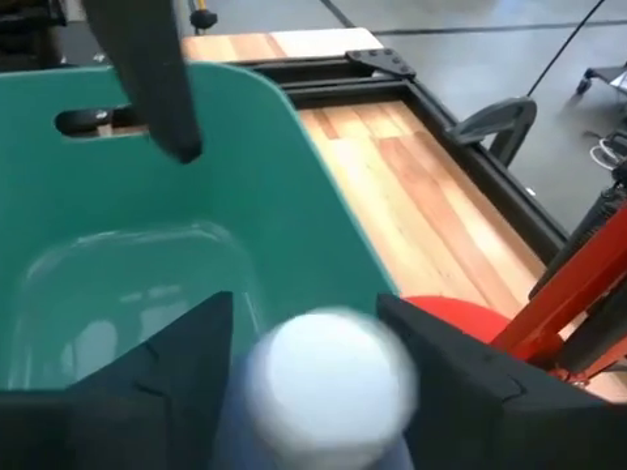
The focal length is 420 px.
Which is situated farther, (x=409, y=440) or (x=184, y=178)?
(x=184, y=178)

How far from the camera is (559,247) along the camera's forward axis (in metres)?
0.328

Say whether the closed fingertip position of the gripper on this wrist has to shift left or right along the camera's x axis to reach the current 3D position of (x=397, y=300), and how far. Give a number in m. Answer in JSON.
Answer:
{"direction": "right", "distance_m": 0.020}

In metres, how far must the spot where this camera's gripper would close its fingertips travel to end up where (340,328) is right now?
0.030

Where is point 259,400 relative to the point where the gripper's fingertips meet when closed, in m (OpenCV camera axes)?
(-0.008, 0.009, -0.038)

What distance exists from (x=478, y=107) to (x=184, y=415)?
7.726 ft

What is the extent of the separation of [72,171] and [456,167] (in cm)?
32.2

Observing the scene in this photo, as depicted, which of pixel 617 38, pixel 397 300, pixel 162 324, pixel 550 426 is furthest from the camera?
pixel 617 38

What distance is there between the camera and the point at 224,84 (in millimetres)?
234

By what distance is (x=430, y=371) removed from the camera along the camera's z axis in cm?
7.9

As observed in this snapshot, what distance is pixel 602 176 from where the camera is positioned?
1.905 m

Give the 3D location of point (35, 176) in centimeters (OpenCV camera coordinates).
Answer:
(-16.1, -3.4, 23.0)

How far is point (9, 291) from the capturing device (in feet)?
0.804

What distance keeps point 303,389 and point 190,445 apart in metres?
0.021

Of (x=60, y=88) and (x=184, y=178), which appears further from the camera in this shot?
(x=184, y=178)

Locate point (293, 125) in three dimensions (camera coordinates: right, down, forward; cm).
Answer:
(-1.1, -5.4, 21.1)

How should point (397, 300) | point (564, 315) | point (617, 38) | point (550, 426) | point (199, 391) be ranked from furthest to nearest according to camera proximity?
point (617, 38)
point (564, 315)
point (397, 300)
point (199, 391)
point (550, 426)

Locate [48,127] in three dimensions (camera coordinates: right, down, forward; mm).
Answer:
(-146, -59, 219)

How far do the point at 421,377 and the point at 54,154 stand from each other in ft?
0.771

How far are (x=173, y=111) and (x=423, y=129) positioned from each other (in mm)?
408

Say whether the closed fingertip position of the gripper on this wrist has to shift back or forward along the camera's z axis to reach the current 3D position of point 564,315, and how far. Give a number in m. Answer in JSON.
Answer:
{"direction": "forward", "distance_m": 0.037}

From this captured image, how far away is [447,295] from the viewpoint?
30.4cm

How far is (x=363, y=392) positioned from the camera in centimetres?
7.3

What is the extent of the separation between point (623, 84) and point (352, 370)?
8.768ft

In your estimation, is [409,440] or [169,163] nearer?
[409,440]

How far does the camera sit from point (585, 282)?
135 mm

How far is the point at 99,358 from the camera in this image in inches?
9.17
